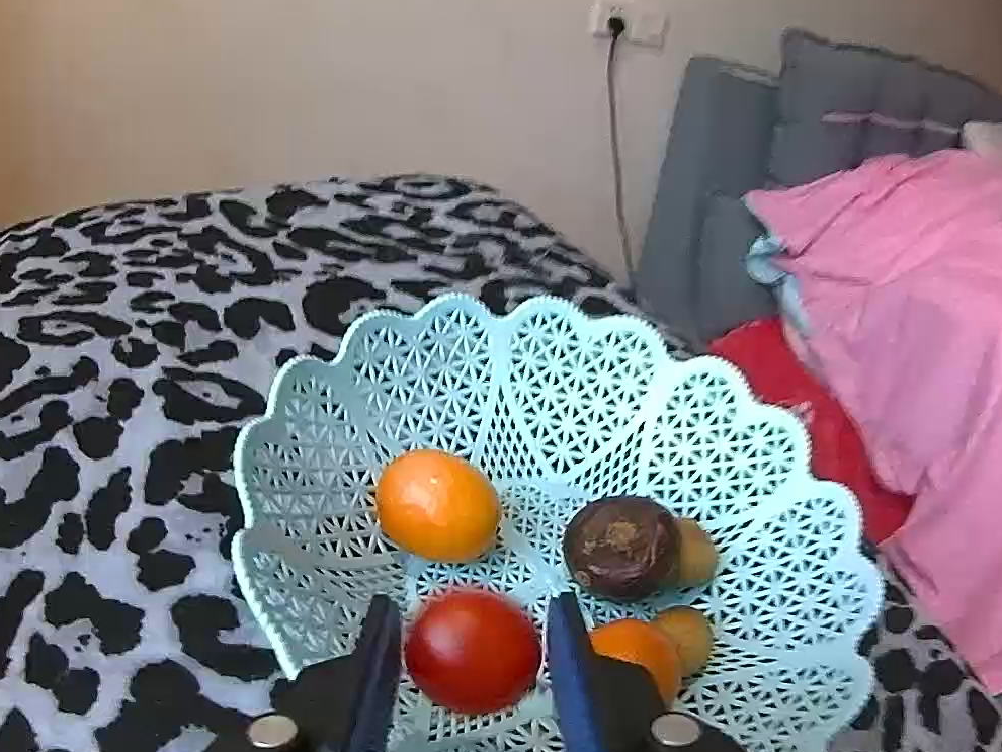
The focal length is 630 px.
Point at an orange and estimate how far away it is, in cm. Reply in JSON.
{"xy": [435, 507], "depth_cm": 20.7}
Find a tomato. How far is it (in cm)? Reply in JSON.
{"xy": [471, 653], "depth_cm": 11.1}
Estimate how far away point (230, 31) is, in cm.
82.7
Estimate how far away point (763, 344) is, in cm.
116.2
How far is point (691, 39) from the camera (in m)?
1.090
